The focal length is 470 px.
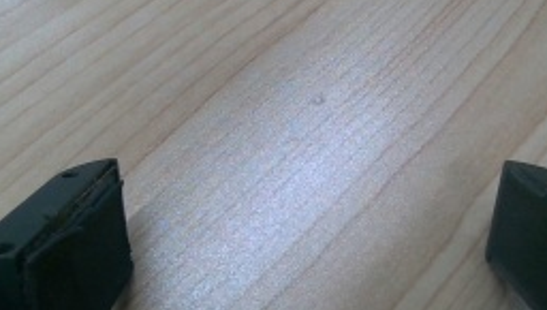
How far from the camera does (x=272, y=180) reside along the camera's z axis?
0.111 m

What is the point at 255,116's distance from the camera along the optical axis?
0.120 metres

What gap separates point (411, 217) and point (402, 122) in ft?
0.085

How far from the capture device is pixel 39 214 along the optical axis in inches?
2.76

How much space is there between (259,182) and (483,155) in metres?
0.056

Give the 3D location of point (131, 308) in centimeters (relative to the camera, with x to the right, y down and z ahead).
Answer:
(-3.0, 3.3, 9.6)

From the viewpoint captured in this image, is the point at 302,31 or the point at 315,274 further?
the point at 302,31

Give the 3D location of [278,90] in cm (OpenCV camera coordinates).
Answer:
(0.1, -1.7, 12.4)

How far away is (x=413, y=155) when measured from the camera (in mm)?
115

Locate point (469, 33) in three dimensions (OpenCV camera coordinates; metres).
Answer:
(0.056, -0.034, 0.134)

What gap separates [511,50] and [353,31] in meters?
0.045

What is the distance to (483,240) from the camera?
10.4 centimetres

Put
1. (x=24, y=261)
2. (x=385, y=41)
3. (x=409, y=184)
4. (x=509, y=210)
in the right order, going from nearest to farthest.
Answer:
(x=24, y=261) → (x=509, y=210) → (x=409, y=184) → (x=385, y=41)

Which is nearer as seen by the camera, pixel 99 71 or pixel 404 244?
pixel 404 244

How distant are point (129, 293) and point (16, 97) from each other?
62 millimetres

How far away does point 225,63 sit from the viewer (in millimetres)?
128

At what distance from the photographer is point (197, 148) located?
0.377 ft

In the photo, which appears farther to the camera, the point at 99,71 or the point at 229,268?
the point at 99,71

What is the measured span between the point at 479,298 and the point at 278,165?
2.13 inches

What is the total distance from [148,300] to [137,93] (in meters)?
0.054

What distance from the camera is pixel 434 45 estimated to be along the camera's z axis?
0.432 feet

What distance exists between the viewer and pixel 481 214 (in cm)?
10.7

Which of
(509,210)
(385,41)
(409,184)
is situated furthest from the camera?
(385,41)
